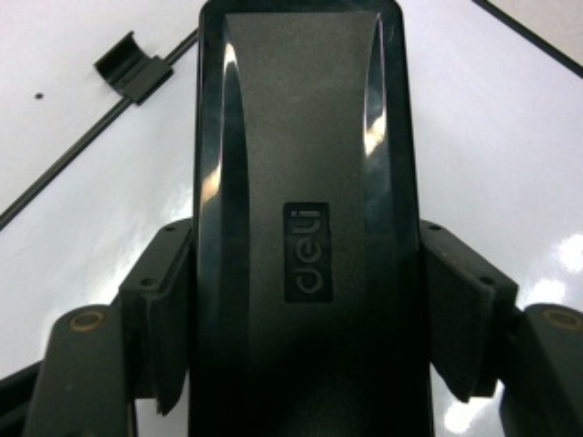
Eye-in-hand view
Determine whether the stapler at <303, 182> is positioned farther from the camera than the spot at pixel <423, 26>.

nope

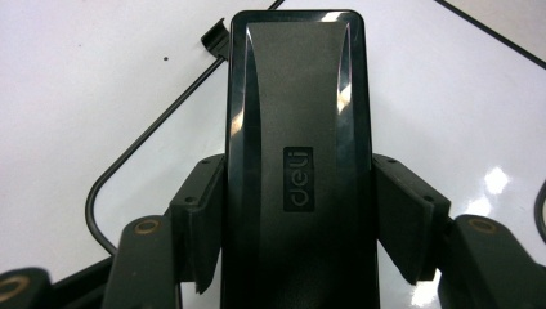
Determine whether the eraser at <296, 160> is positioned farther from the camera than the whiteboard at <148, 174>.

nope

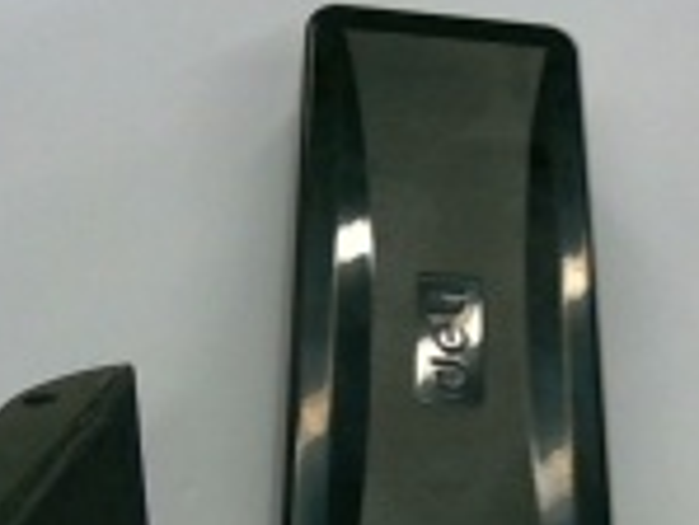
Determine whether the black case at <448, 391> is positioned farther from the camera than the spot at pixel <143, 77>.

nope

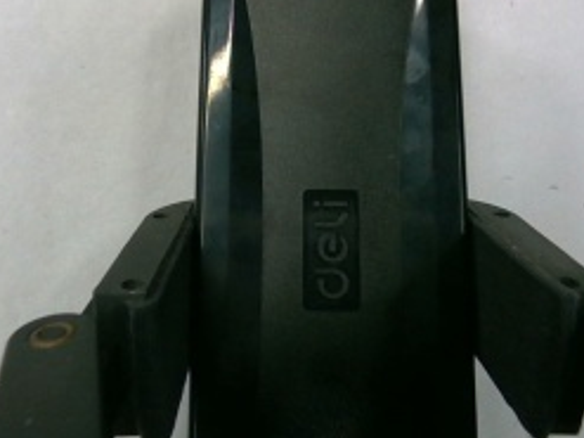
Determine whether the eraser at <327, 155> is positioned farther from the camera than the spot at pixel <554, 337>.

yep

